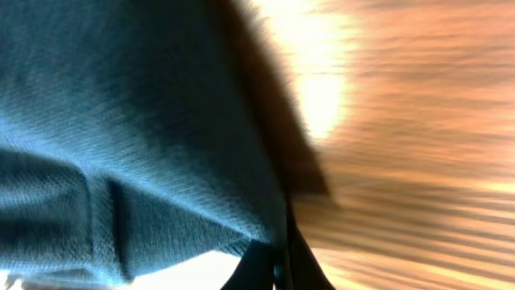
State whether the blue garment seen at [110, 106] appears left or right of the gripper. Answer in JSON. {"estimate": "left"}
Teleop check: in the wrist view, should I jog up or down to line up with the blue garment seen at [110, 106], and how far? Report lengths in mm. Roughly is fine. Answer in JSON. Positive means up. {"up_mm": 47}
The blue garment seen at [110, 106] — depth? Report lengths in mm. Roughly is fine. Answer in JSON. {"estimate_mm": 71}
